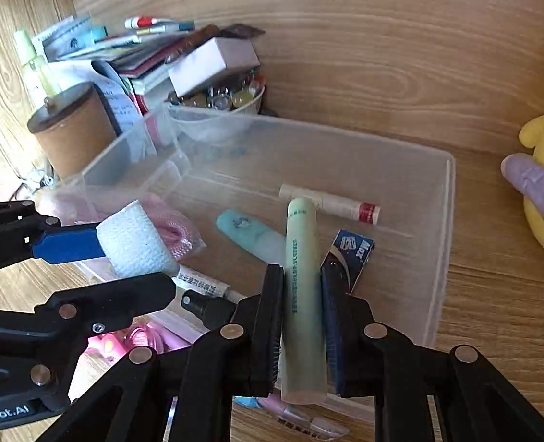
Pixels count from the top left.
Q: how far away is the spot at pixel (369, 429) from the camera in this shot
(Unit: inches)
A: Around 5.3 inches
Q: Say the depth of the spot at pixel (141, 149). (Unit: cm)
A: Around 25.0 centimeters
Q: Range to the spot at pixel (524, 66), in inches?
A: Around 6.8 inches
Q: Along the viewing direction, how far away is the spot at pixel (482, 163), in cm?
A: Around 25.3 centimeters
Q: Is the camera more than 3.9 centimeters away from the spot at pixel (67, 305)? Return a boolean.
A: True
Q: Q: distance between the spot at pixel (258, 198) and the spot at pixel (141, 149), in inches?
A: Around 4.7 inches
